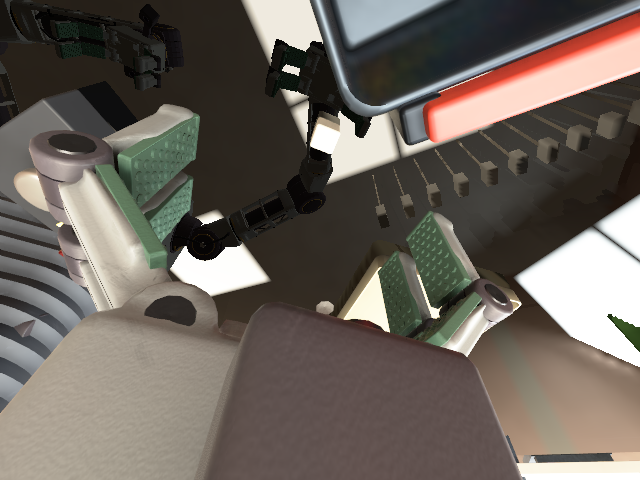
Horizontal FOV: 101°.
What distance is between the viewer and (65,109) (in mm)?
200

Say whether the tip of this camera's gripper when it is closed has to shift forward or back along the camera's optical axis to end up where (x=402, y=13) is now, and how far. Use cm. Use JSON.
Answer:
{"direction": "forward", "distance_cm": 3.6}

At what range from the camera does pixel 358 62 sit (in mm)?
142

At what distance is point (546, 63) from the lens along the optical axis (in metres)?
0.061

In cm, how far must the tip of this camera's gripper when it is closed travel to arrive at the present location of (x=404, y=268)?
6.1

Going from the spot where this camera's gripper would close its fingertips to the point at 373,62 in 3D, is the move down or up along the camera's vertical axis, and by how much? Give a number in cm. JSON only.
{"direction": "up", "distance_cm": 6.9}

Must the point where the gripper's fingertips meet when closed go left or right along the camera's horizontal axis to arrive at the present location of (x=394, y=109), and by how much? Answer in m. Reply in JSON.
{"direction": "right", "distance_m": 0.029}

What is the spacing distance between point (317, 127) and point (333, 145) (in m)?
0.019

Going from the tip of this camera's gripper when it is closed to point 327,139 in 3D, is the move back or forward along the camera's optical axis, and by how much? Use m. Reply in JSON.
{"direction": "forward", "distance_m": 0.077}

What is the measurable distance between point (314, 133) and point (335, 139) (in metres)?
0.018

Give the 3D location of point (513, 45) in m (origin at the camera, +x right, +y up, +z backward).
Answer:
(0.050, 0.050, -0.067)

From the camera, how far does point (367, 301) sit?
1.228 feet

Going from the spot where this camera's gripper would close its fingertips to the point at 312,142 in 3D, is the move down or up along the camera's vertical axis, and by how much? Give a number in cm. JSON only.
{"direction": "up", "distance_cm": 6.4}

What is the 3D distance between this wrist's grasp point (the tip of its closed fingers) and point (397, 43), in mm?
100

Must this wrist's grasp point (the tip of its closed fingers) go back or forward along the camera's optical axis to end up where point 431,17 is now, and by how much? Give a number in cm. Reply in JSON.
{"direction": "forward", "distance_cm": 2.3}

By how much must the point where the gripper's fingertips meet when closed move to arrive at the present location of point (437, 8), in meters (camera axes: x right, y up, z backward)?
(0.082, 0.132, -0.032)

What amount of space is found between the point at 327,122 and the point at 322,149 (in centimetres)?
2.2

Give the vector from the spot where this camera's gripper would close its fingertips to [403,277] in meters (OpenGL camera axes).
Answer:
(0.050, -0.035, 0.000)

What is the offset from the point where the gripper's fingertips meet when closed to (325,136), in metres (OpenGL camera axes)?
(0.011, 0.067, -0.075)

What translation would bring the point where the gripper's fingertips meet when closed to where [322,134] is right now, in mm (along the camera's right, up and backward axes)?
(9, 68, -74)
